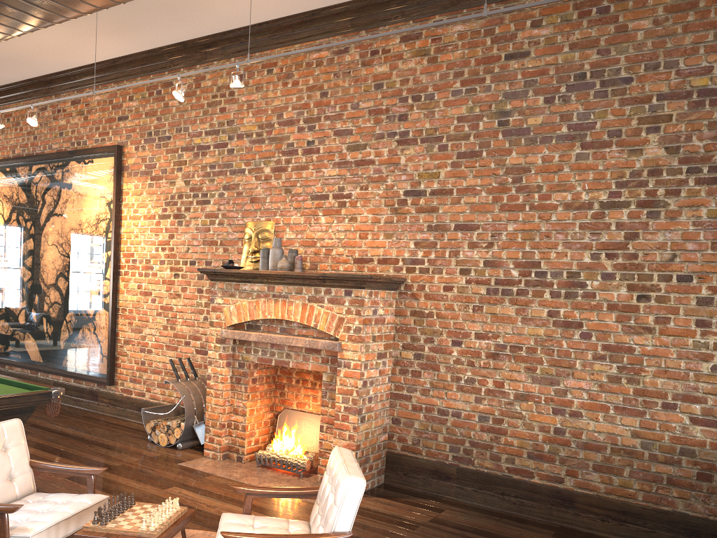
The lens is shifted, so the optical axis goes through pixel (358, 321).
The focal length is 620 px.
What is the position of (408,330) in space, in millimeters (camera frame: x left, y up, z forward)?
(-453, -74, 5614)

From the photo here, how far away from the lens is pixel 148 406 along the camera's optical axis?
24.7 ft

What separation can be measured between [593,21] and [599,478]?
11.4 ft

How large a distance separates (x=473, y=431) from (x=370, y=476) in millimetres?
1009

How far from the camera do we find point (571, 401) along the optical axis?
4.85 m

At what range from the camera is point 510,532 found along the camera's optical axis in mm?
4692

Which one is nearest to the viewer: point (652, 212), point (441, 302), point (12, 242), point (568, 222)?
point (652, 212)

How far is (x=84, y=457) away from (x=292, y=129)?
384 cm

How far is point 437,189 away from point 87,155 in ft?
16.4

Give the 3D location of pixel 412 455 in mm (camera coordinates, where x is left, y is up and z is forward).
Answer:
(-490, -1206, 5609)

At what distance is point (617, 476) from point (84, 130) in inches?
295

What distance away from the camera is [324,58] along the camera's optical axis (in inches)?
239

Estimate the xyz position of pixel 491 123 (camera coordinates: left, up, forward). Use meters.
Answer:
(-1.11, 1.65, 5.17)

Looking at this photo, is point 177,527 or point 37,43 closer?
point 177,527

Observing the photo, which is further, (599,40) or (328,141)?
(328,141)

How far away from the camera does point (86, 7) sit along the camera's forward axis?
4.46 meters

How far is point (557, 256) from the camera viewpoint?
4898mm

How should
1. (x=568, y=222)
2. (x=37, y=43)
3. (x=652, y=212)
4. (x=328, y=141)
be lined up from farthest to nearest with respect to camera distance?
1. (x=37, y=43)
2. (x=328, y=141)
3. (x=568, y=222)
4. (x=652, y=212)

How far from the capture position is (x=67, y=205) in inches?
326

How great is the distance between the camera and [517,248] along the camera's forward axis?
5067mm

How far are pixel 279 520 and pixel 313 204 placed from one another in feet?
11.4

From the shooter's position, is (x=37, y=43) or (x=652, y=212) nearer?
(x=652, y=212)

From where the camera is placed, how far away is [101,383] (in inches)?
310
